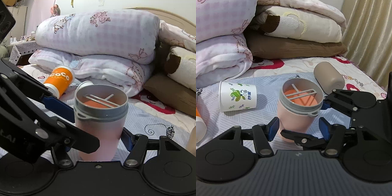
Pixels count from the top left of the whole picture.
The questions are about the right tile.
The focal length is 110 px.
the beige cup at (329,79) z distance from camera = 13 in
the white paper cup at (238,96) camera distance = 8 in
front-most of the spot at pixel (292,16), the spot at pixel (341,18) = the spot at pixel (292,16)
the spot at pixel (353,113) camera depth = 6 in
